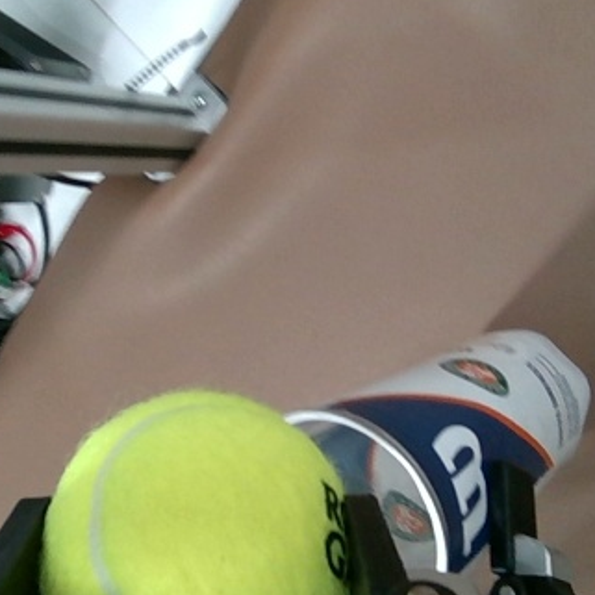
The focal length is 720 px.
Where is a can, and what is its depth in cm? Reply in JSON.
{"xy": [412, 442], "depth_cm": 21.7}
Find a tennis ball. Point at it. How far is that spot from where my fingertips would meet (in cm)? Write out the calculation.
Where the fingertips would meet: at (198, 525), depth ≈ 16.4 cm
Tennis ball: at (197, 547), depth ≈ 12.7 cm
Ahead = object depth - fingertip depth = 12.7 - 16.4 = -3.7 cm
Right of the fingertips ≈ 0.2 cm
Down from the fingertips ≈ -0.9 cm
Straight-line distance = √(ahead² + right² + down²) = √((-3.7)² + 0.2² + (-0.9)²) = 3.8 cm
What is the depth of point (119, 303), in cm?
53.9
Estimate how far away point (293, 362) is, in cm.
46.9
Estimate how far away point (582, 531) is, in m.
0.383
